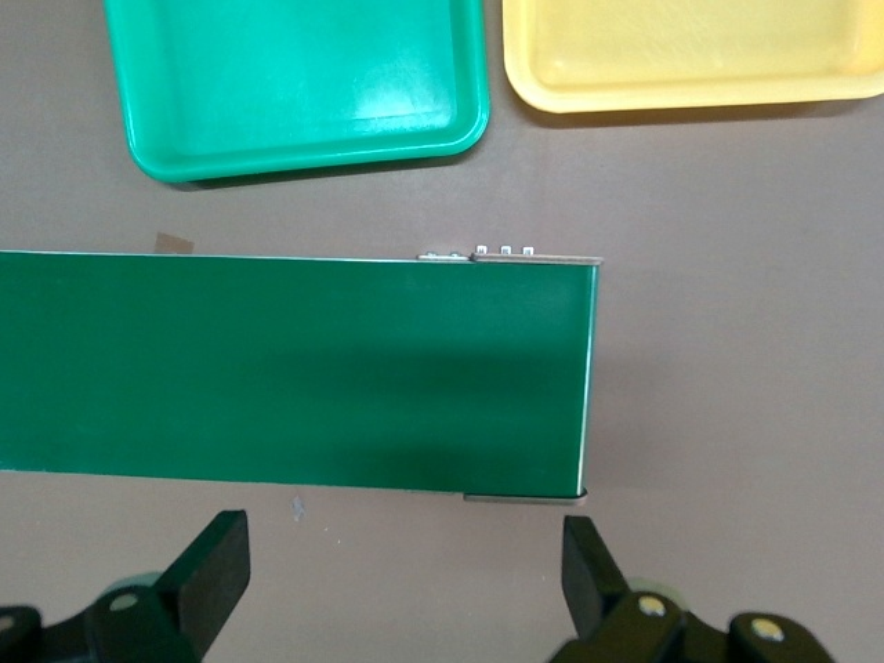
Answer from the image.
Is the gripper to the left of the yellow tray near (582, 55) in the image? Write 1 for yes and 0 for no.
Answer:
1
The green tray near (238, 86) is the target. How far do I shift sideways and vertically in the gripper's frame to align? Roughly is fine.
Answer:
Left by 5 in, then up by 8 in.
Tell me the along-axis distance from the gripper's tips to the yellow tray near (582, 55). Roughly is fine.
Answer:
9 in.
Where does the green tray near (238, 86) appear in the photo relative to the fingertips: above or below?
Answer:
Above.
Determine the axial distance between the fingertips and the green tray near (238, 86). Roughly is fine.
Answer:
10 in.
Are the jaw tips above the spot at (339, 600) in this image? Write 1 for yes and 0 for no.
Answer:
1.
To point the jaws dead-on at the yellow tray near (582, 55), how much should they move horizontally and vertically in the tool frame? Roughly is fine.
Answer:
Right by 4 in, then up by 9 in.
